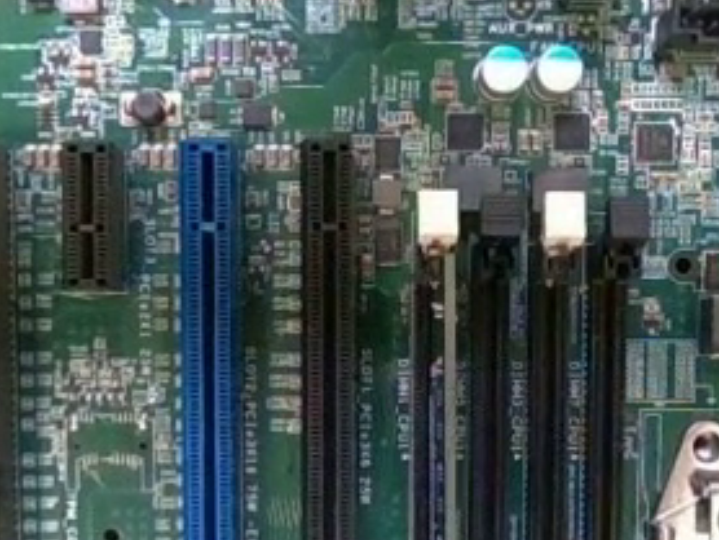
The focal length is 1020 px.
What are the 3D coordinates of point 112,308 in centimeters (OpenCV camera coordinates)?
(-4.4, 0.7, 18.3)

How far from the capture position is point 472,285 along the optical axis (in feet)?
0.587

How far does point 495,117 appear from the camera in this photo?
183 mm

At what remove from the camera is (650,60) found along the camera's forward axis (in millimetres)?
184

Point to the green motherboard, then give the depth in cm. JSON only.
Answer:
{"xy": [130, 458], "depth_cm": 18.1}

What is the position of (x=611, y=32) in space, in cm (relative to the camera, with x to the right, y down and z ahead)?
(4.4, -4.1, 18.4)

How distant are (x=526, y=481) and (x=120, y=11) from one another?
0.360 feet

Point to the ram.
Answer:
(453, 533)

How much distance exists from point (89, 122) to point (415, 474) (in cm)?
8.5

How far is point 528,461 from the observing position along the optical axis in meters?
0.178

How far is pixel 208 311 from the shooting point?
0.572 ft

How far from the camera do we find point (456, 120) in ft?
0.600

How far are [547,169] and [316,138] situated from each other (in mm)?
41

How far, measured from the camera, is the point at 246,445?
181mm

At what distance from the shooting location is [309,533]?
172 millimetres

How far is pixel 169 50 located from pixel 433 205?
0.186ft
